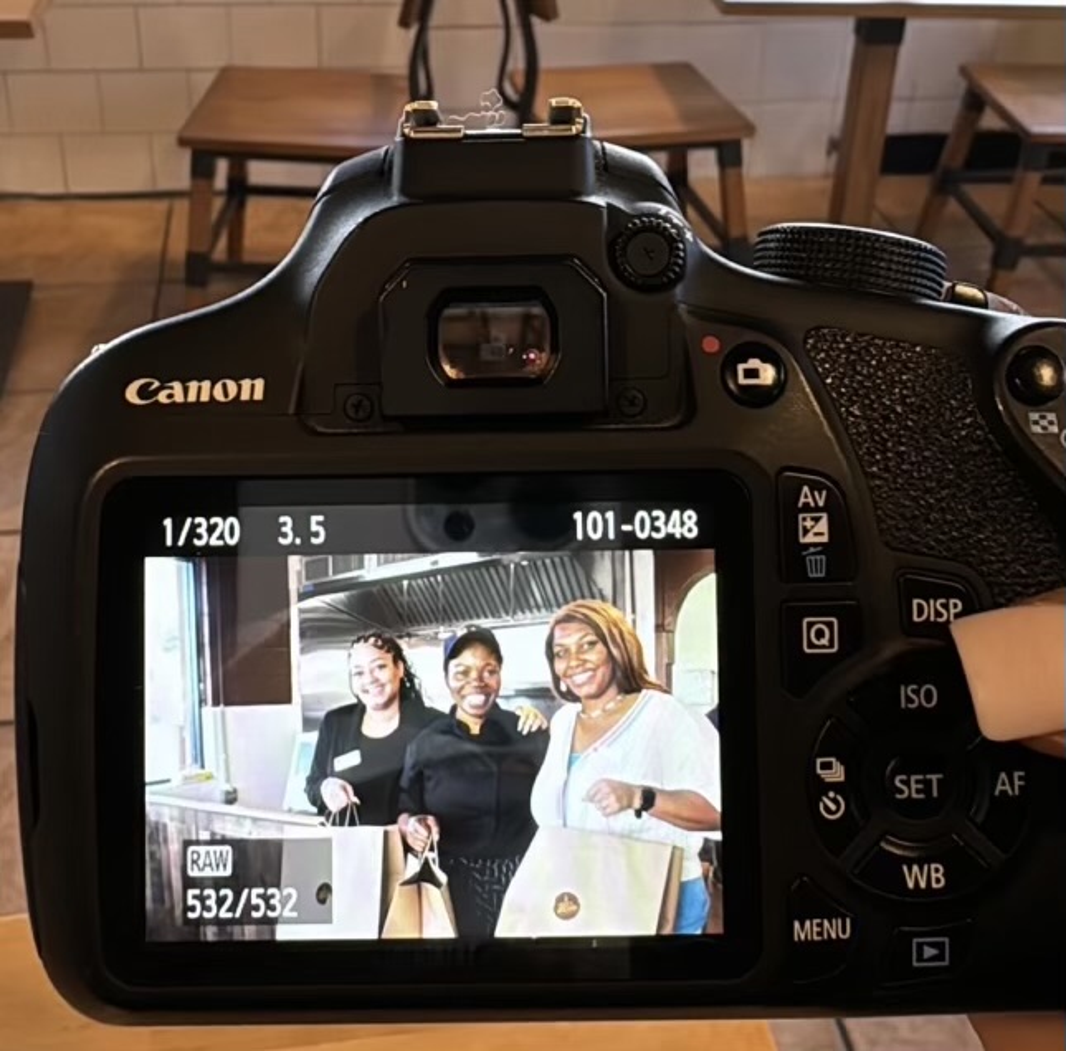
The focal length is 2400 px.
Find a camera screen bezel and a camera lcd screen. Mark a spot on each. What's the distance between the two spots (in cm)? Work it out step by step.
Camera screen bezel: pixel (412, 957), depth ≈ 25.6 cm
Camera lcd screen: pixel (435, 719), depth ≈ 25.5 cm
Gap across the image ≈ 2.6 cm
Depth gap = 25.6 - 25.5 = 0.1 cm
Straight-line distance = √(gap across the image² + depth gap²) = √(2.6² + 0.1²) = 2.6 cm
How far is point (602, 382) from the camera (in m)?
0.250
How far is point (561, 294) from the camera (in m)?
0.250
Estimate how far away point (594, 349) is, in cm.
25.1
